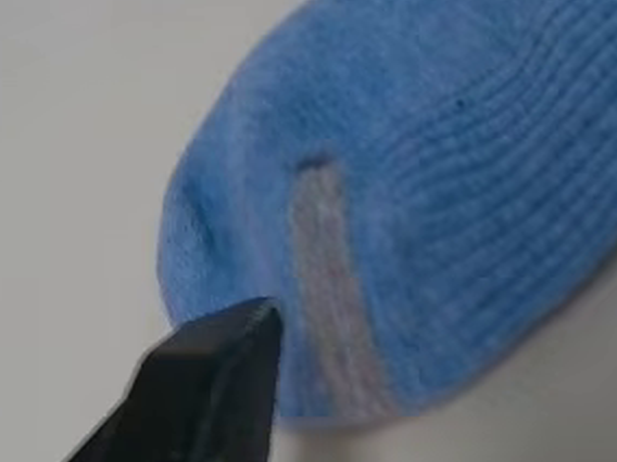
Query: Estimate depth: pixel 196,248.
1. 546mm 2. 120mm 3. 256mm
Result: 2.
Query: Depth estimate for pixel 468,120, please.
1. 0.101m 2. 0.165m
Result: 1.
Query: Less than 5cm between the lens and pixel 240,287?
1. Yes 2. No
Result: 2.
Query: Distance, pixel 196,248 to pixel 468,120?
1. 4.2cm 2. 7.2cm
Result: 1.
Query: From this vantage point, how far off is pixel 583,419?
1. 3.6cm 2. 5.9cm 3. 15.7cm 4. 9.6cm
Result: 4.
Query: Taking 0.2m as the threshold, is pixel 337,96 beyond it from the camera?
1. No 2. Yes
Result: 1.
